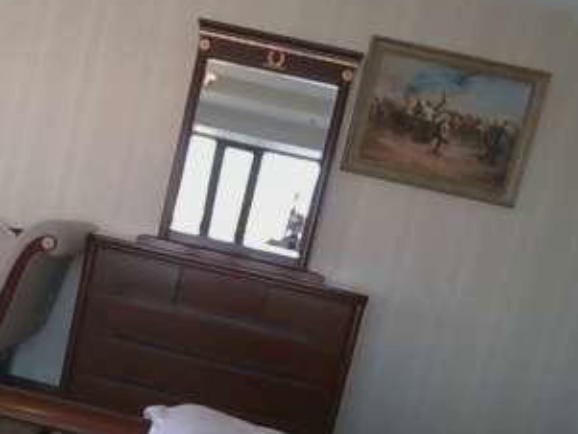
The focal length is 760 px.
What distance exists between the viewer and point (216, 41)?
3.422 meters

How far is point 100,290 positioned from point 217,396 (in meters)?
0.642

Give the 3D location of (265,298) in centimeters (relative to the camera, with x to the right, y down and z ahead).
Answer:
(-9.5, 32.8, 303.0)

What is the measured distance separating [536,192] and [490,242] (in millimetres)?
296

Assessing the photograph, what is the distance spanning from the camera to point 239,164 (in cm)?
346.9

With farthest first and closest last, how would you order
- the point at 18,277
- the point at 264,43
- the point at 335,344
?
the point at 264,43 → the point at 335,344 → the point at 18,277

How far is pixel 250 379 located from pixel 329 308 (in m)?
0.427

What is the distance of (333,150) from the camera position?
3.490m

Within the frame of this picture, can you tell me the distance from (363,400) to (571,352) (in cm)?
96.7

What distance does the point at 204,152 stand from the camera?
3.459m

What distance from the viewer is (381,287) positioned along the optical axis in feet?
11.594

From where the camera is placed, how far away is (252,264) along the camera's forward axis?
10.479 feet

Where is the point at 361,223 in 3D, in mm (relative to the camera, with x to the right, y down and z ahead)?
(324, 38, 3536)

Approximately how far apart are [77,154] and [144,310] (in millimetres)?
894

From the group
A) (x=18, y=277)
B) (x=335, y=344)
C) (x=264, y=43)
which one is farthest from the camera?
(x=264, y=43)

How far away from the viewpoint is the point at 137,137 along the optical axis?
348.1cm

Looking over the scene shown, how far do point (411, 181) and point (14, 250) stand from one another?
1779 millimetres

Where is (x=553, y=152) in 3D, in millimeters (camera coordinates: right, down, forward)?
(1166, -272, 3582)

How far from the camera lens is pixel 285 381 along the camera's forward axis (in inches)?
119.33

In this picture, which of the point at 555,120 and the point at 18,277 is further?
the point at 555,120

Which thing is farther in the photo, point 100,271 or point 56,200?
point 56,200

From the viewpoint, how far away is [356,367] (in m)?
3.523
